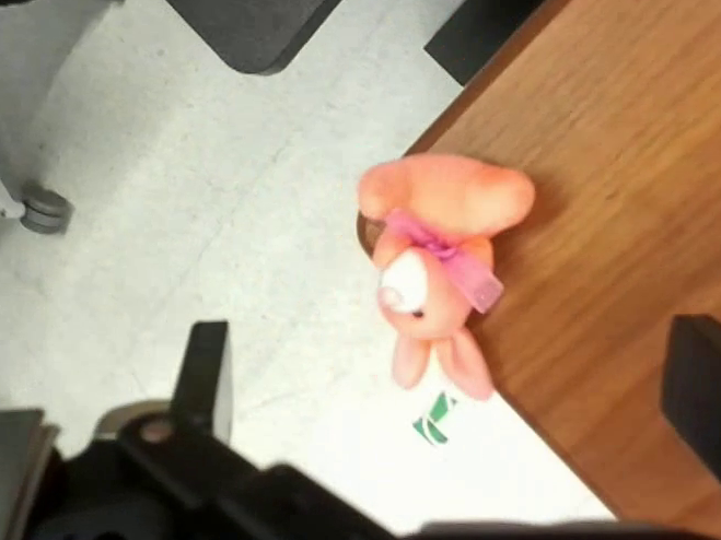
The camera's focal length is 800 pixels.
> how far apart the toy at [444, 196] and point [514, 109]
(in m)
0.037 m
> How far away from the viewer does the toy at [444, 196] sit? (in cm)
28.2 cm
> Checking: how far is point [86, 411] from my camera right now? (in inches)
51.2 in
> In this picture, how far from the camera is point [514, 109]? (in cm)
27.7 cm
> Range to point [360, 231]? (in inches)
12.4 in
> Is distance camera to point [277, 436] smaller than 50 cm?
nope
